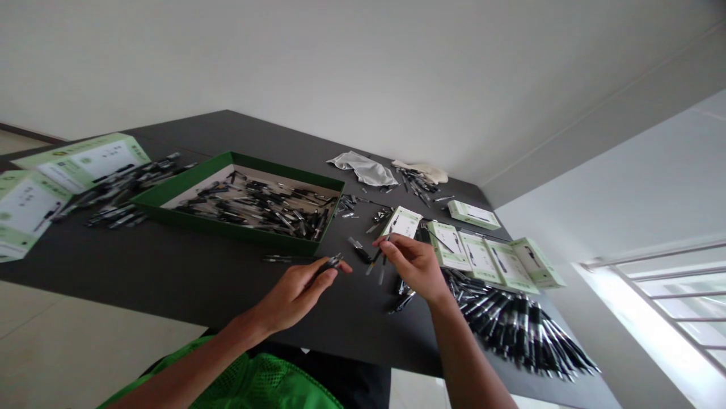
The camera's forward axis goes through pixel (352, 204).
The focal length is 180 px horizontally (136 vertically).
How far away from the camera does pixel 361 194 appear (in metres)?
0.54

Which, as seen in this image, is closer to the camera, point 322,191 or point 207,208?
point 207,208

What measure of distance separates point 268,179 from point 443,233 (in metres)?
0.51

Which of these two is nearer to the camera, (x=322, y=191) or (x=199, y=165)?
(x=199, y=165)

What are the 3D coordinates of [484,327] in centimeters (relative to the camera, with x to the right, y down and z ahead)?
(23.7, 29.4, 31.5)

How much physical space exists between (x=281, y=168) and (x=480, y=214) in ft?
2.05

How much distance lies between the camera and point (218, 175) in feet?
1.37

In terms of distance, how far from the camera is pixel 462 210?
0.56 m

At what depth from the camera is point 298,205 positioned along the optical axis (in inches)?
17.02

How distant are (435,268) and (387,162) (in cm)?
63.6

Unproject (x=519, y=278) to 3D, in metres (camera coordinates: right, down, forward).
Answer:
(0.387, 0.230, 0.407)

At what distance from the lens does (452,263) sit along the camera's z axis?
39.9 centimetres

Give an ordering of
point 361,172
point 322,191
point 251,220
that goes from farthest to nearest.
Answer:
point 361,172 → point 322,191 → point 251,220

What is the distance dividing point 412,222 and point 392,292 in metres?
0.23

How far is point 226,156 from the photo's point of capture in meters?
0.41

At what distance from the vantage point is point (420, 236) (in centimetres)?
47.4

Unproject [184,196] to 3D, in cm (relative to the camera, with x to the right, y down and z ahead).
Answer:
(-33.8, -2.0, 35.0)

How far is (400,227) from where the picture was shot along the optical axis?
0.44 meters

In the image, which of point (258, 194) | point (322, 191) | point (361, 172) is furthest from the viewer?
point (361, 172)

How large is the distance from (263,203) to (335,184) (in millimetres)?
178

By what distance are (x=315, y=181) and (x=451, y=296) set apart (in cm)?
38.2

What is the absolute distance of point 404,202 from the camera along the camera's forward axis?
0.56 meters

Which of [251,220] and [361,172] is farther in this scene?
[361,172]
